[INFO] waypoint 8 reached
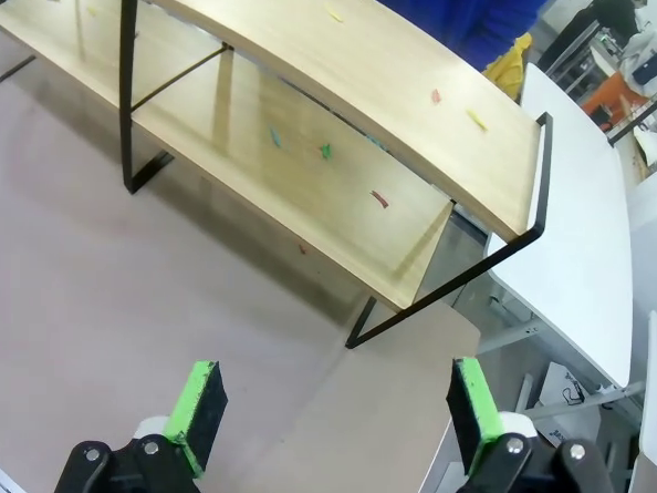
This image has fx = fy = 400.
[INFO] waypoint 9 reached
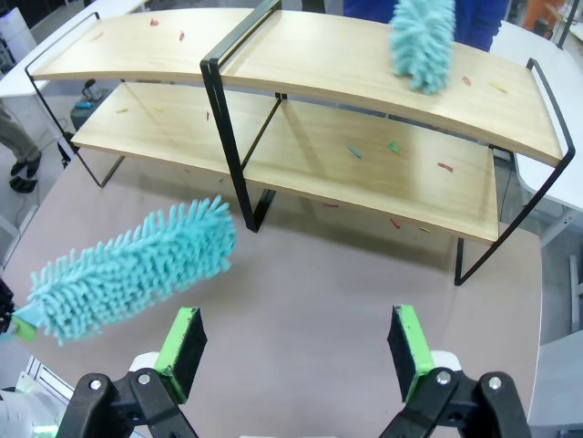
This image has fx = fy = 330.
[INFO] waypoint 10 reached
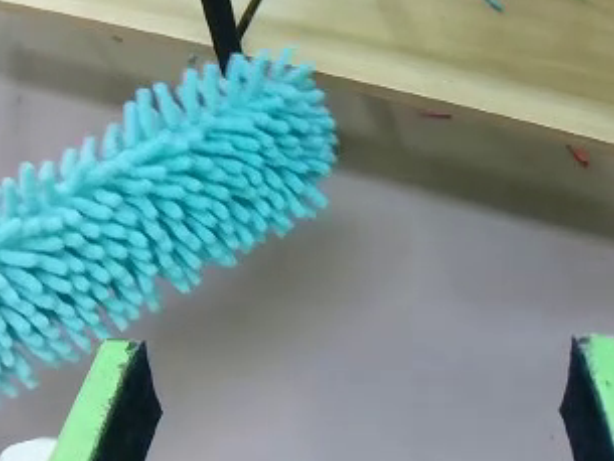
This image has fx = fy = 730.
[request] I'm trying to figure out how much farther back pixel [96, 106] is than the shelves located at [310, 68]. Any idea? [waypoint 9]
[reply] 50.8 in
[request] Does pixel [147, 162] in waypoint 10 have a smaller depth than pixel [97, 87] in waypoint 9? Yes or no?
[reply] yes
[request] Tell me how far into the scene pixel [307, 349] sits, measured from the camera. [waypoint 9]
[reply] 20.2 in
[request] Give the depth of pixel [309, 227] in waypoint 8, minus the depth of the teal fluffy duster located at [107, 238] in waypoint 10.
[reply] 3.2 in
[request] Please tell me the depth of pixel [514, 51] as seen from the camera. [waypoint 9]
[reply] 40.1 in
